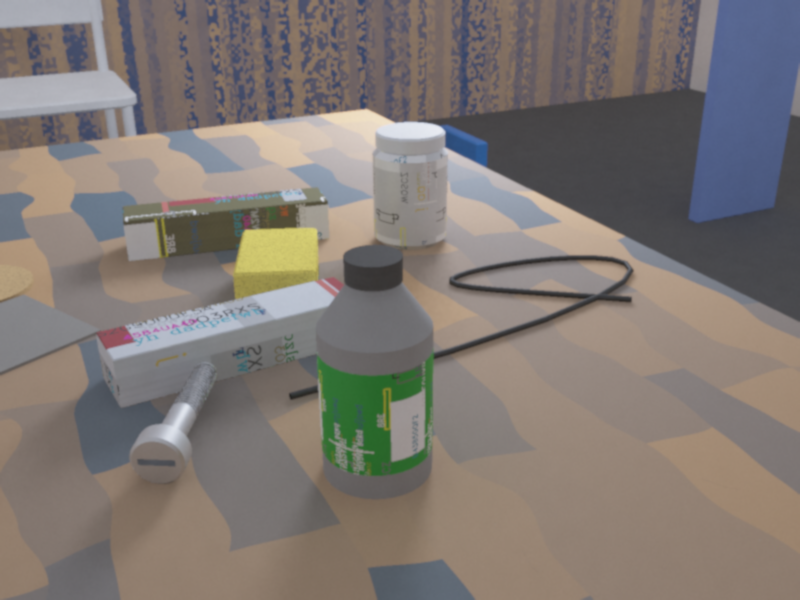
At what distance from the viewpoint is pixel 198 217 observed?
767mm

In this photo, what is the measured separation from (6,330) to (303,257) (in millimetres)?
224

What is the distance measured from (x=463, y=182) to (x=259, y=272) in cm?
38.0

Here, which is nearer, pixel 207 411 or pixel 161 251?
pixel 207 411

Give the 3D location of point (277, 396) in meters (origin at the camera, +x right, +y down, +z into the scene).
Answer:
(-0.078, 0.062, 0.558)

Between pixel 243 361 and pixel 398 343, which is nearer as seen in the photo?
pixel 398 343

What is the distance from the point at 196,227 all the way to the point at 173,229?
0.065 feet

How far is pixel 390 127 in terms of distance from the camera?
777 mm

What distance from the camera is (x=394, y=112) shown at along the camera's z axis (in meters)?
3.861

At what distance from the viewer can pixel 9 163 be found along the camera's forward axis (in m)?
1.051

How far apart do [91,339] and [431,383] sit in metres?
0.296

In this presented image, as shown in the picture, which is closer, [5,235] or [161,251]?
[161,251]

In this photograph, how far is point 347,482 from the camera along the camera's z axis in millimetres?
462

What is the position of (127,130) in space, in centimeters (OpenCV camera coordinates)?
(-71.5, -44.5, 229.0)

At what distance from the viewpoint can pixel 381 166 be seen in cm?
75.7

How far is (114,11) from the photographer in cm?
322.0

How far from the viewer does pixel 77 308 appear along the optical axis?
26.74 inches

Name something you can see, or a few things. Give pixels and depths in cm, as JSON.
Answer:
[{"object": "box", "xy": [218, 221], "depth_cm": 77.4}]
